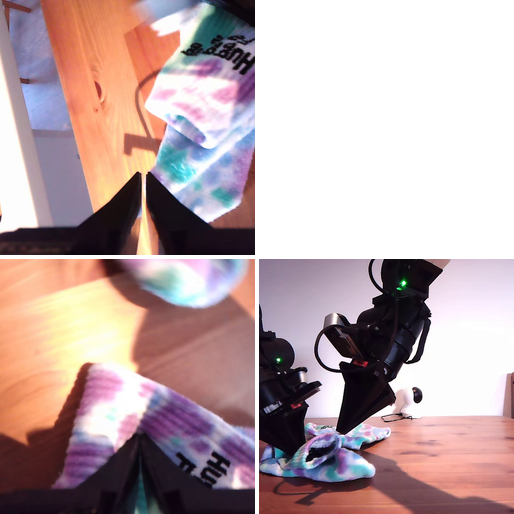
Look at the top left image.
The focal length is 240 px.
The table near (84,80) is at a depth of 243 mm.
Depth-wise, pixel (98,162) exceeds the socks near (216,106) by 100 mm.
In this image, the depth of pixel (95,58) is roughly 234 mm.
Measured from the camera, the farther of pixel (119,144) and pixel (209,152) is pixel (119,144).
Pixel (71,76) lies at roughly 252 mm from the camera.
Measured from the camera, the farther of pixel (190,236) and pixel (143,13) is pixel (143,13).
